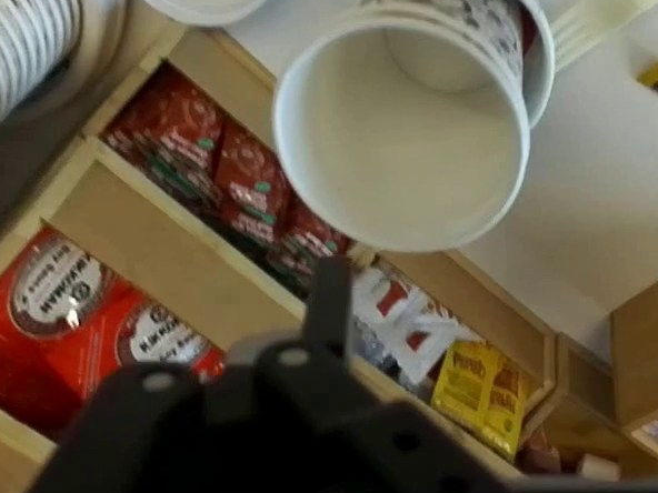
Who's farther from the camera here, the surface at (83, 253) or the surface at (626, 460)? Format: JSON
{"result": "surface at (626, 460)"}
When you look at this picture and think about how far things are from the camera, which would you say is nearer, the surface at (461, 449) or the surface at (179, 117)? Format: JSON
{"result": "surface at (461, 449)"}
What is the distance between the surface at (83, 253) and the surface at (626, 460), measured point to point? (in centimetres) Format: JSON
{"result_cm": 42.0}
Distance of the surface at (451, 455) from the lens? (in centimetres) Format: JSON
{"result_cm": 9.2}
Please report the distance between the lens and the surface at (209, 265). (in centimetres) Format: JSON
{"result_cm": 38.9}
